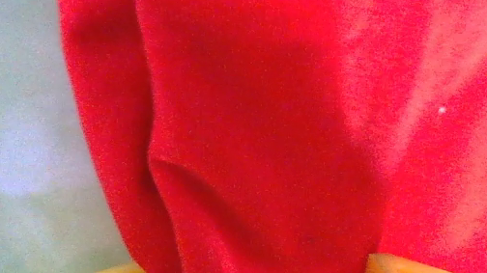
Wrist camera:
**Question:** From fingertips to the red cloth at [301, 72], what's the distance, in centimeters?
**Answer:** 4.6 centimeters.

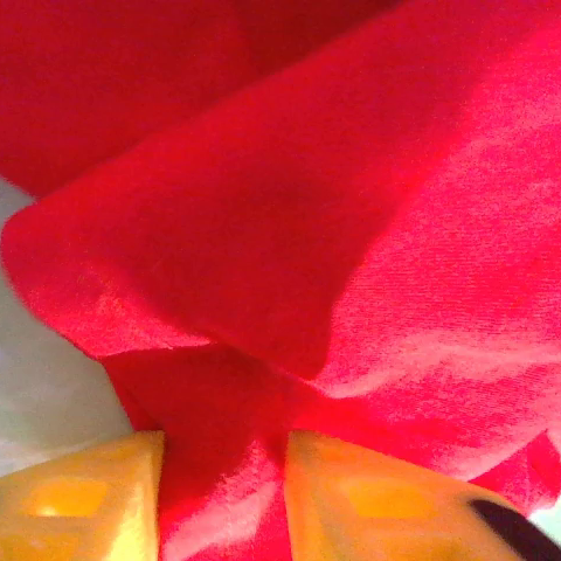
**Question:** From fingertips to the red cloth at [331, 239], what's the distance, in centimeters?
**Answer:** 4.5 centimeters.

